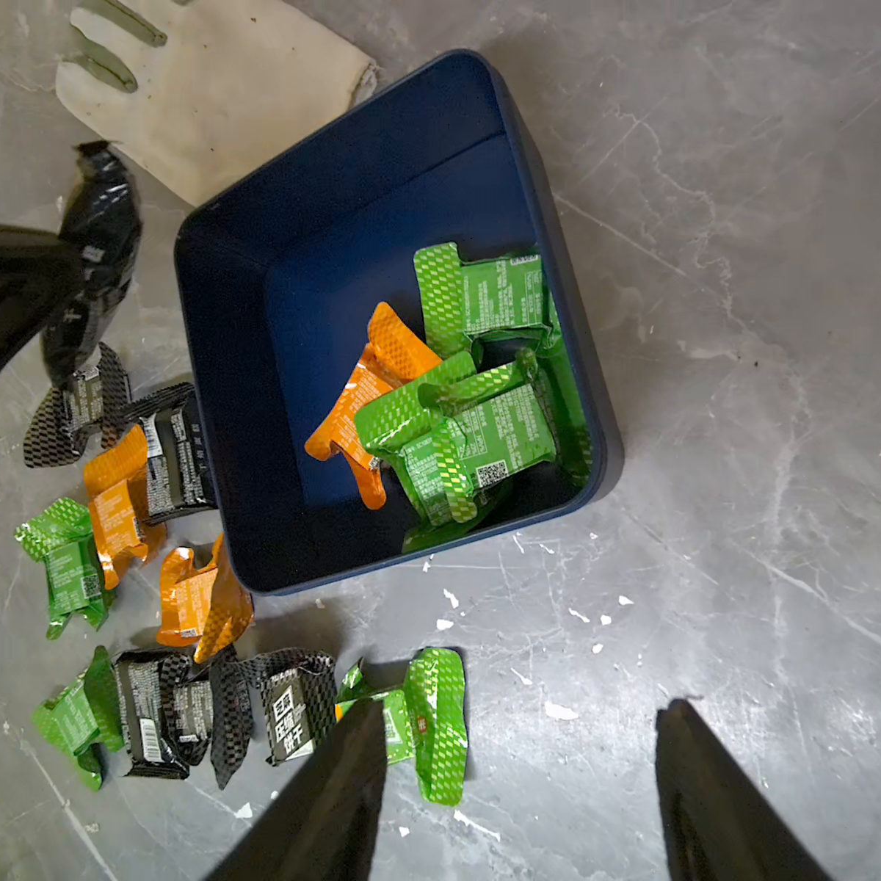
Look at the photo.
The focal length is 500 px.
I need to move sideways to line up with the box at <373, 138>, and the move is 6.8 cm to the left.
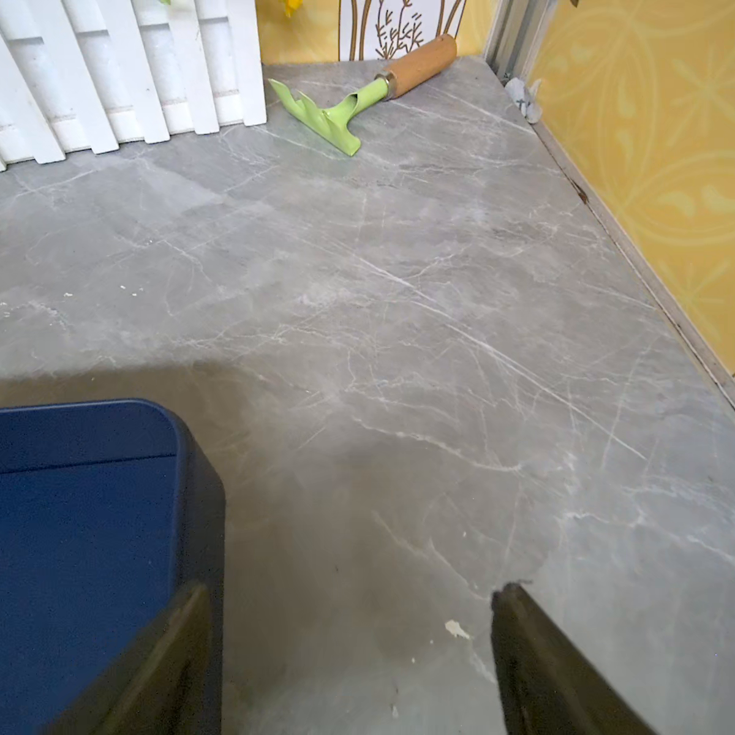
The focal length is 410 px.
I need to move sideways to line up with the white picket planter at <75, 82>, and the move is 17.0 cm to the left.
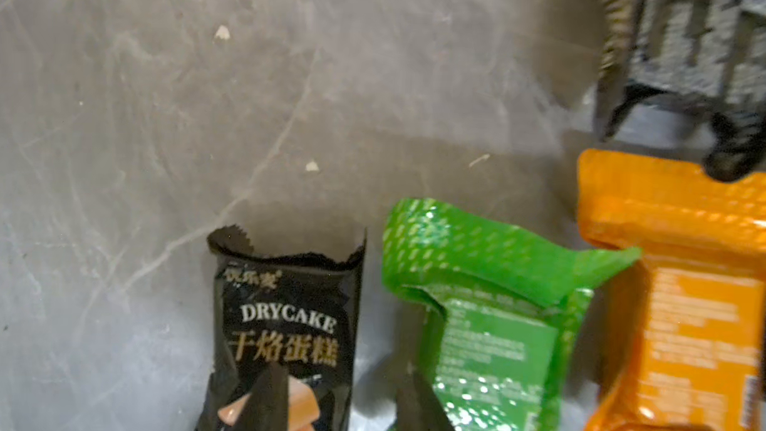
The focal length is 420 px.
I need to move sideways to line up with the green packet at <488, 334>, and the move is 4.4 cm to the right.
